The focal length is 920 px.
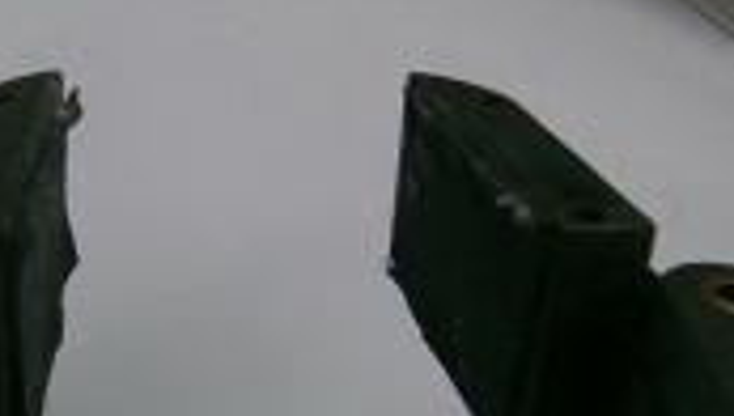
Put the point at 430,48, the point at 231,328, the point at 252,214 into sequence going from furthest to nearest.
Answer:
the point at 430,48 > the point at 252,214 > the point at 231,328

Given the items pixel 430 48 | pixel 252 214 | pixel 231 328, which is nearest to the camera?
pixel 231 328

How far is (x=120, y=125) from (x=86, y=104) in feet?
0.033

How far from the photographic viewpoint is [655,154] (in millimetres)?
277

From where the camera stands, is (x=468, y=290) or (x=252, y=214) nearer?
(x=468, y=290)

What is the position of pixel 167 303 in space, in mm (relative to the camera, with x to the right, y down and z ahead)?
(-40, 19, 181)

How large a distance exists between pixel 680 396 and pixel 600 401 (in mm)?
14

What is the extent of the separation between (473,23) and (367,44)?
4.3 cm

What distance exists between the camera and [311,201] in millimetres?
214

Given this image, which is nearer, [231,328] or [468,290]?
[468,290]

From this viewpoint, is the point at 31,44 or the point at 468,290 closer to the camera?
the point at 468,290

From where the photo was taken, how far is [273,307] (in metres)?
0.191

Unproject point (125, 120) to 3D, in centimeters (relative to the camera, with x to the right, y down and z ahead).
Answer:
(-5.6, -2.0, 20.8)

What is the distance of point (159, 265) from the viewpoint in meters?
0.186

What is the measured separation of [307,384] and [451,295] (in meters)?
0.089

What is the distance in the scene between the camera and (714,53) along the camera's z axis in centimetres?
33.0

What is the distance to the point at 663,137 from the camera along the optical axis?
0.284 metres

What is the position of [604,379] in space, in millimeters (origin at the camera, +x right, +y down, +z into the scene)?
(20, 15, 88)

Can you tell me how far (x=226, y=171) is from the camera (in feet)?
0.692

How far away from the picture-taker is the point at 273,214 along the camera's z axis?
207mm

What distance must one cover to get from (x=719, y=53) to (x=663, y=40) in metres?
0.021

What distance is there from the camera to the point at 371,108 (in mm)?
244

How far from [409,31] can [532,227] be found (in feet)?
0.650
